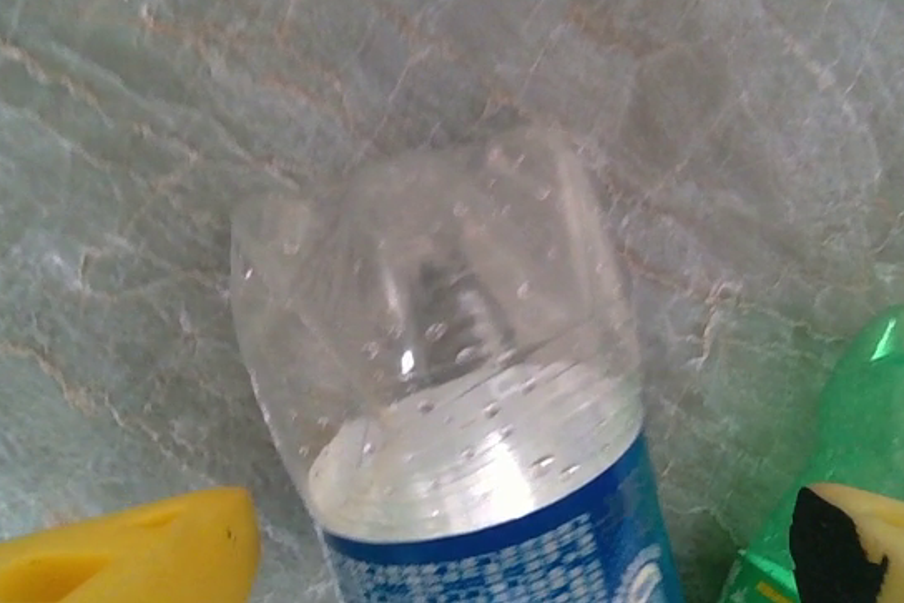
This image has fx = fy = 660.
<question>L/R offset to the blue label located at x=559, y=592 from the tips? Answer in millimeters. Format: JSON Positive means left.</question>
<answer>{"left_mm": -6}</answer>
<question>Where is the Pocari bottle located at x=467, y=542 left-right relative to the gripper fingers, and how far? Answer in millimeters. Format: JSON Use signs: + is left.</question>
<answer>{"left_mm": 6}</answer>
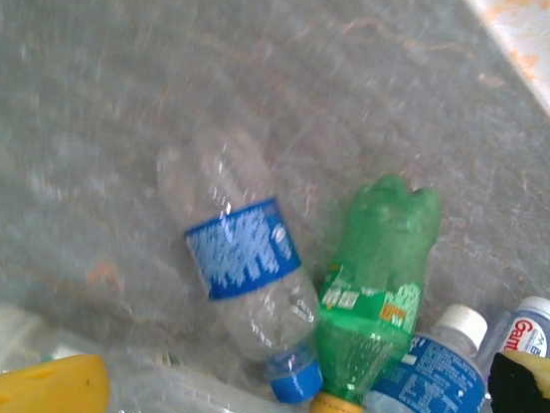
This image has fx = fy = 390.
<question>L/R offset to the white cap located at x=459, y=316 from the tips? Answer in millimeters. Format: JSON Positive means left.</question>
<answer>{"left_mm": -113}</answer>
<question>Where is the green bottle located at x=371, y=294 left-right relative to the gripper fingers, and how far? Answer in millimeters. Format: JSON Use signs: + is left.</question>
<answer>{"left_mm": -43}</answer>
